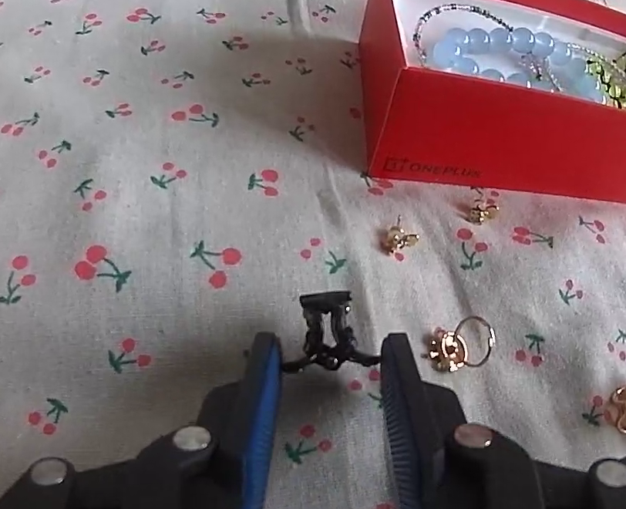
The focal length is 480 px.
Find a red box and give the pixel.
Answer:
[533,134]

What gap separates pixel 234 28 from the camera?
0.710 feet

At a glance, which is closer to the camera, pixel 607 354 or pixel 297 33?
pixel 607 354

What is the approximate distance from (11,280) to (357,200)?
0.409 ft

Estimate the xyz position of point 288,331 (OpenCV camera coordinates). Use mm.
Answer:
(-7, 23, 139)

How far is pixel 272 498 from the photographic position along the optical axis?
113 mm

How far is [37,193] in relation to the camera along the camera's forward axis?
0.150 metres

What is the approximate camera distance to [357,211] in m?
0.170

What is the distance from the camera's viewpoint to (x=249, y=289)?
144 mm

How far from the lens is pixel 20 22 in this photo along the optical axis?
207mm

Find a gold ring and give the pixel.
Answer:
[456,347]

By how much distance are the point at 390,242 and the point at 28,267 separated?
123 mm

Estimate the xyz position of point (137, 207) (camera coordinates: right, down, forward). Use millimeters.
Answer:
(-60, -16, 153)

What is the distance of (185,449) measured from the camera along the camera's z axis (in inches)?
3.03

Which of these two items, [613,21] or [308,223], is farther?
[613,21]

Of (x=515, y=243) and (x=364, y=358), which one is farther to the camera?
(x=515, y=243)

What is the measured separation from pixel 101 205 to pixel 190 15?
0.127 m

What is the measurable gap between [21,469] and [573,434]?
0.167m

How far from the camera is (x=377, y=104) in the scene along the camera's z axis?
178 mm
